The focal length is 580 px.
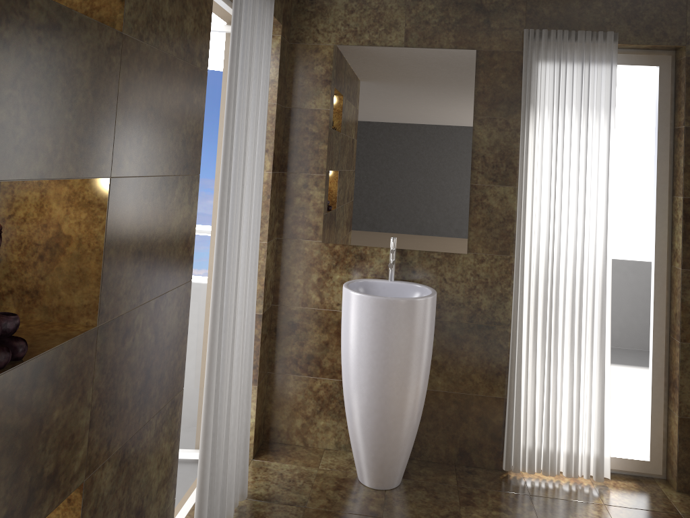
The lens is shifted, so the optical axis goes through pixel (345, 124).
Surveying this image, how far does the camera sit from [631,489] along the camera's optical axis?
283 centimetres

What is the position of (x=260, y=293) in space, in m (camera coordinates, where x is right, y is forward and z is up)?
(-0.43, 2.95, -0.86)

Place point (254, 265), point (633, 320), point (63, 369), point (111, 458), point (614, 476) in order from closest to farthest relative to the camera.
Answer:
point (63, 369)
point (111, 458)
point (254, 265)
point (614, 476)
point (633, 320)

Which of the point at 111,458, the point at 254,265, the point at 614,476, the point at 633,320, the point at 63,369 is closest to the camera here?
the point at 63,369

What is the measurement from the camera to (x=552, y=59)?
3020mm

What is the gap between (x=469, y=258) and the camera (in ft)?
9.96

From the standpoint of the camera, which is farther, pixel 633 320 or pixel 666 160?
pixel 633 320

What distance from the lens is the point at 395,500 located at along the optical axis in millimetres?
2618

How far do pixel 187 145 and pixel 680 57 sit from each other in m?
2.57

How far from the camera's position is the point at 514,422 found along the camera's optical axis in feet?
9.51

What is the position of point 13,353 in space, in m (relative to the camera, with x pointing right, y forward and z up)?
(-0.65, 1.13, -0.45)

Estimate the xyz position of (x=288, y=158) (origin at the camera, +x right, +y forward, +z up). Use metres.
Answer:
(-0.31, 3.19, -0.19)

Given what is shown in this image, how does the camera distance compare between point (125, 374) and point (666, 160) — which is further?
point (666, 160)

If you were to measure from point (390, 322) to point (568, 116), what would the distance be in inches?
54.5

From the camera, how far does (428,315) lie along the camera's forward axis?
2710mm

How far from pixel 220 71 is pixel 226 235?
1.12 metres

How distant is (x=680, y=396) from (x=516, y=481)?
908 mm

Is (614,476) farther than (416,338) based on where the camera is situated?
Yes

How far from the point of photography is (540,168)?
2981mm

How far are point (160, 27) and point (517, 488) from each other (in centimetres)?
267

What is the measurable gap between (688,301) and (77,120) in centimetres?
294

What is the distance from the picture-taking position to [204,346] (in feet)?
9.60

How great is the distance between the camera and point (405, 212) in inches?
121
